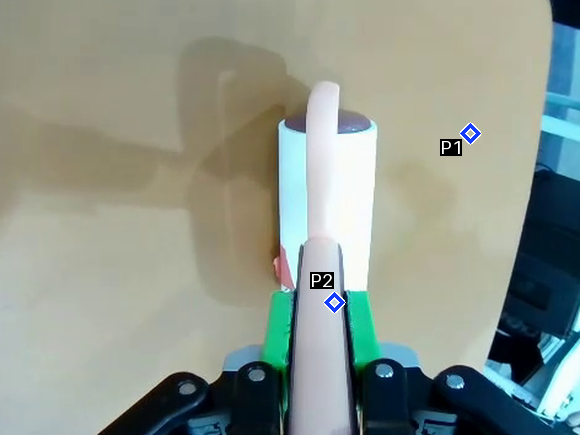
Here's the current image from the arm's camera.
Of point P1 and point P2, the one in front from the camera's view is point P2.
